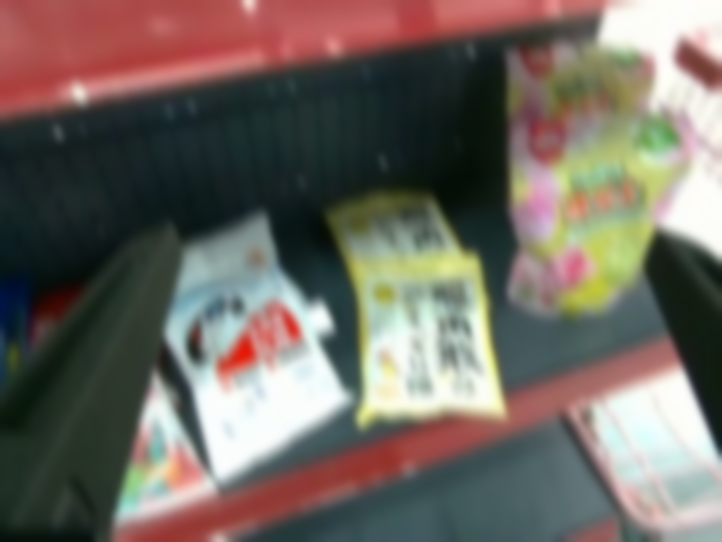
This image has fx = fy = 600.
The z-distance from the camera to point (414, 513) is 847 millimeters.
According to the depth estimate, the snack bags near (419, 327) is 577 millimeters from the camera.
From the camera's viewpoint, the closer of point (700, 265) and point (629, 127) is point (700, 265).
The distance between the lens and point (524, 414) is 573 millimeters.
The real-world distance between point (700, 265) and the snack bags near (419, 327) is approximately 467 millimeters.
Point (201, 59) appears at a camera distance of 223 millimeters.
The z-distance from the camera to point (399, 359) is 552 millimeters.
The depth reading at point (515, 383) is 568 millimeters.
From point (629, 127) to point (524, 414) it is 281 millimeters.
